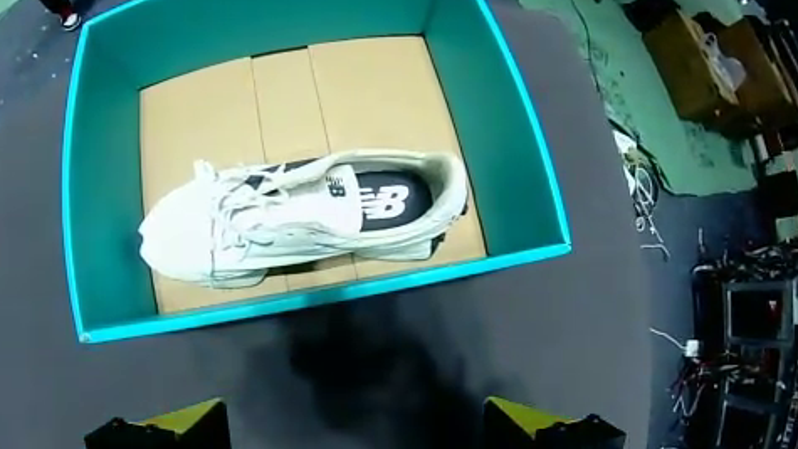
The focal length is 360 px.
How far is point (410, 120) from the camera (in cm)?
36.0
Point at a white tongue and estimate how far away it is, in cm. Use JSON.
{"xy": [326, 202], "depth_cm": 26.4}
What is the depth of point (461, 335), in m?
0.366
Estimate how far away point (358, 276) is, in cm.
35.0
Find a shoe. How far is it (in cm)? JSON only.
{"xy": [372, 202], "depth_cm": 30.8}
